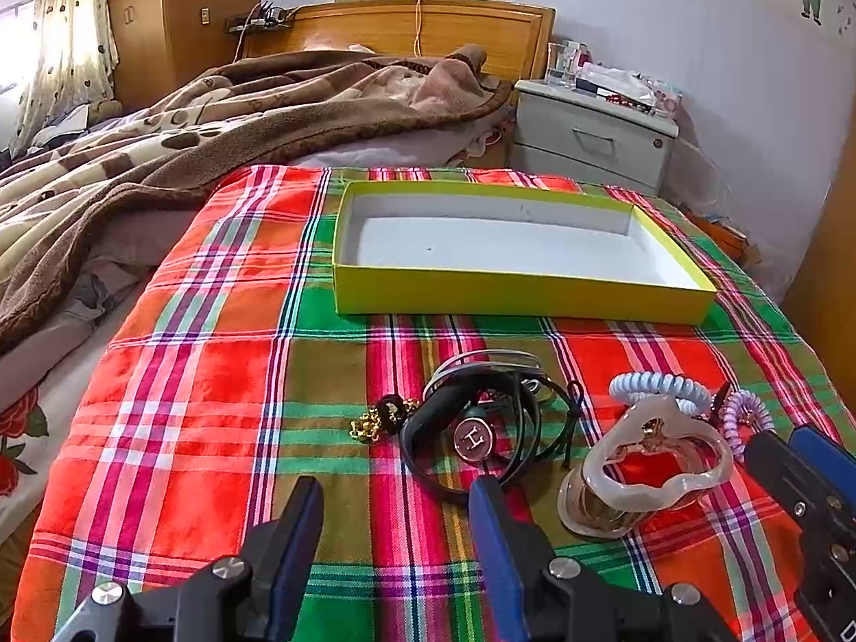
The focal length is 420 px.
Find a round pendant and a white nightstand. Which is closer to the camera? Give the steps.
Round pendant: pixel (474, 440), depth ≈ 18.1 cm
White nightstand: pixel (570, 133), depth ≈ 80.7 cm
Depths: 18.1 < 80.7
Closer: round pendant
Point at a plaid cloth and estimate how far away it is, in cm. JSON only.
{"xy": [234, 378], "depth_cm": 21.2}
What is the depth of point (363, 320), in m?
0.250
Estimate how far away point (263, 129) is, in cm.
53.3
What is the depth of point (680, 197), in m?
0.943
